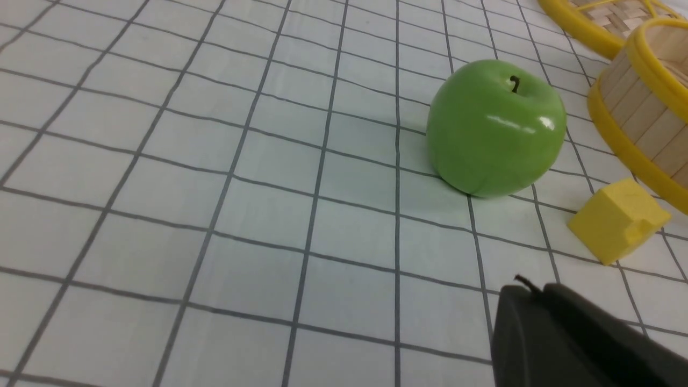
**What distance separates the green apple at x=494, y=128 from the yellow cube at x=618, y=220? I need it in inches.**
about 3.8 inches

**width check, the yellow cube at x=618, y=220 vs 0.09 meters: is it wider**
no

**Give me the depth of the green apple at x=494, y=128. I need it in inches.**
about 10.4 inches

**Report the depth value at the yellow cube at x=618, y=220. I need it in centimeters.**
about 28.6 centimeters

